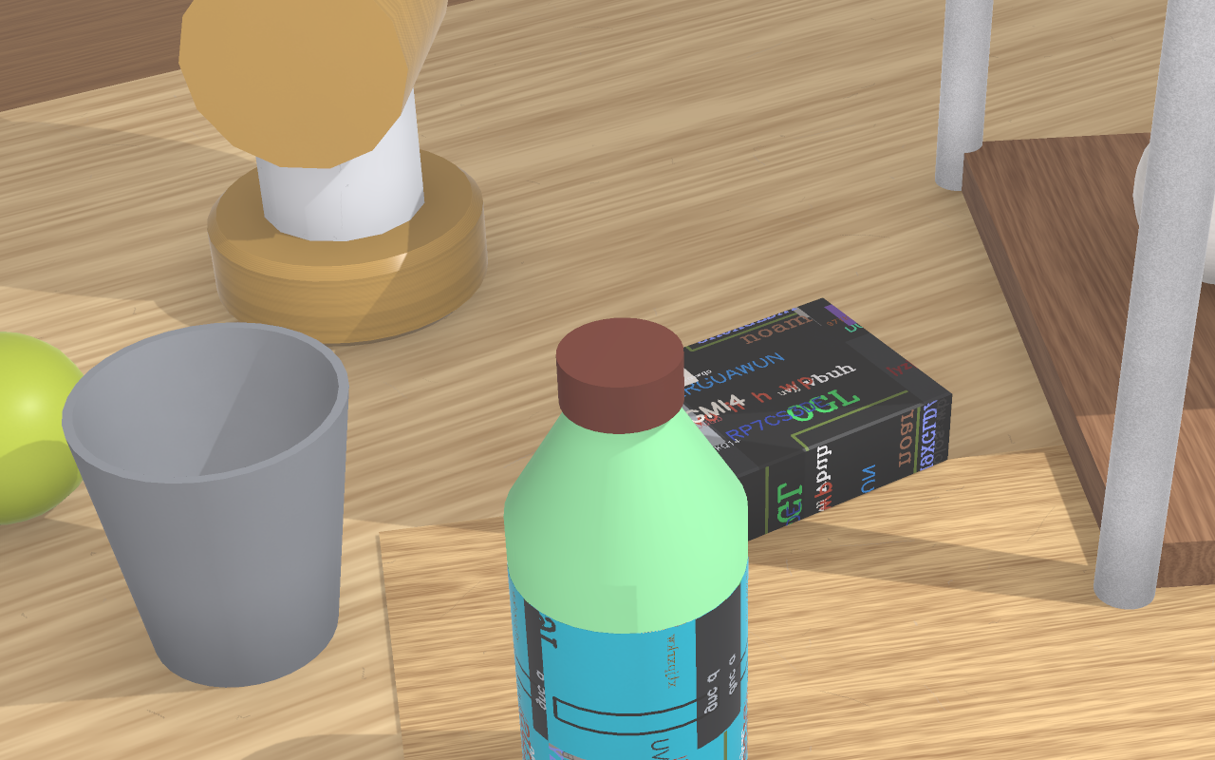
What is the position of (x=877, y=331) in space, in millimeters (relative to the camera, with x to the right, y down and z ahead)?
(101, -18, 757)

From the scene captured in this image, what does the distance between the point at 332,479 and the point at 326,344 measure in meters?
0.182

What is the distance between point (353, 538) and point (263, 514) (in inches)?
4.03

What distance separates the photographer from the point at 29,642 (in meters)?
0.626

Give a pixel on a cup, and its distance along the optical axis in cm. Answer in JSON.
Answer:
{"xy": [233, 535], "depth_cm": 56.4}

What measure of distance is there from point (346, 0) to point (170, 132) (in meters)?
0.254

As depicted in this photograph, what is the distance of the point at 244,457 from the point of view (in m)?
0.633

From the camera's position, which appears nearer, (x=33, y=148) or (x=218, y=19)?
(x=218, y=19)

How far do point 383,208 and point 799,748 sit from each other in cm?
28.4

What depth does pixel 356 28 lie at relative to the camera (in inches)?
27.27

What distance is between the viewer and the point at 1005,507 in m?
0.663

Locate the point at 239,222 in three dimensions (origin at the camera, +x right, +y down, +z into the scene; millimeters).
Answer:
(-140, -60, 772)

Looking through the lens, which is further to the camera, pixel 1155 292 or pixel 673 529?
pixel 1155 292

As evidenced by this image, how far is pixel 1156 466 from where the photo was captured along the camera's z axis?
589 millimetres

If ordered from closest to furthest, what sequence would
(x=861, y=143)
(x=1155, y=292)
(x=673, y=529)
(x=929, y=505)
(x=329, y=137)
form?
(x=673, y=529), (x=1155, y=292), (x=929, y=505), (x=329, y=137), (x=861, y=143)

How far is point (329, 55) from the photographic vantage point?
0.700 meters

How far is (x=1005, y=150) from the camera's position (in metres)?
0.832

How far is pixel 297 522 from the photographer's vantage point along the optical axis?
0.574 meters
